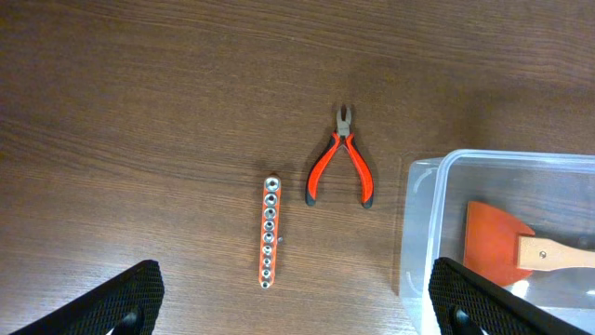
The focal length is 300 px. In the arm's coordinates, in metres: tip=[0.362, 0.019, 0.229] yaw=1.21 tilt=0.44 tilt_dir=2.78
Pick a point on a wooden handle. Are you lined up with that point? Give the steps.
Wooden handle: pixel (544, 255)
Spot straight below the gripper: (296, 194)
Error right in the picture ~ 0.267 m
Error up in the picture ~ -0.063 m
Picture right, in the arm's axes = (cos(yaw), sin(yaw)) = (cos(1.21), sin(1.21)) = (0.353, 0.936)
Picture up, in the arm's axes = (-sin(yaw), cos(yaw)) = (-0.936, 0.353)
Move = error right * picture right + error up * picture up = 0.267 * (0.353, 0.936) + (-0.063) * (-0.936, 0.353) = (0.153, 0.228) m
Goal = tip + move = (0.362, 0.019) + (0.153, 0.228) = (0.515, 0.247) m
Distance to move = sqrt(0.153**2 + 0.228**2) = 0.275 m
Lined up (within 0.02 m)? 0.275 >= 0.02, so no
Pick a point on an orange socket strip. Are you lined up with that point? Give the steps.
Orange socket strip: pixel (271, 194)
Spot straight below the gripper: (296, 194)
Error right in the picture ~ -0.026 m
Error up in the picture ~ 0.002 m
Picture right, in the arm's axes = (cos(yaw), sin(yaw)) = (cos(1.21), sin(1.21)) = (0.353, 0.936)
Picture up, in the arm's axes = (-sin(yaw), cos(yaw)) = (-0.936, 0.353)
Move = error right * picture right + error up * picture up = -0.026 * (0.353, 0.936) + 0.002 * (-0.936, 0.353) = (-0.011, -0.024) m
Goal = tip + move = (0.362, 0.019) + (-0.011, -0.024) = (0.351, -0.005) m
Distance to move = sqrt((-0.011)**2 + (-0.024)**2) = 0.026 m
Lined up (within 0.02 m)? 0.026 >= 0.02, so no
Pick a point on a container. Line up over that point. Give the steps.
Container: pixel (537, 185)
Spot straight below the gripper: (296, 194)
Error right in the picture ~ 0.272 m
Error up in the picture ~ 0.012 m
Picture right, in the arm's axes = (cos(yaw), sin(yaw)) = (cos(1.21), sin(1.21)) = (0.353, 0.936)
Picture up, in the arm's axes = (-sin(yaw), cos(yaw)) = (-0.936, 0.353)
Move = error right * picture right + error up * picture up = 0.272 * (0.353, 0.936) + 0.012 * (-0.936, 0.353) = (0.085, 0.259) m
Goal = tip + move = (0.362, 0.019) + (0.085, 0.259) = (0.447, 0.278) m
Distance to move = sqrt(0.085**2 + 0.259**2) = 0.273 m
Lined up before the move (within 0.02 m)? 0.273 >= 0.02, so no
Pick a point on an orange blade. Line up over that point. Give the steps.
Orange blade: pixel (495, 228)
Spot straight below the gripper: (296, 194)
Error right in the picture ~ 0.217 m
Error up in the picture ~ -0.035 m
Picture right, in the arm's axes = (cos(yaw), sin(yaw)) = (cos(1.21), sin(1.21)) = (0.353, 0.936)
Picture up, in the arm's axes = (-sin(yaw), cos(yaw)) = (-0.936, 0.353)
Move = error right * picture right + error up * picture up = 0.217 * (0.353, 0.936) + (-0.035) * (-0.936, 0.353) = (0.109, 0.191) m
Goal = tip + move = (0.362, 0.019) + (0.109, 0.191) = (0.471, 0.210) m
Distance to move = sqrt(0.109**2 + 0.191**2) = 0.220 m
Lined up before the move (within 0.02 m)? 0.220 >= 0.02, so no
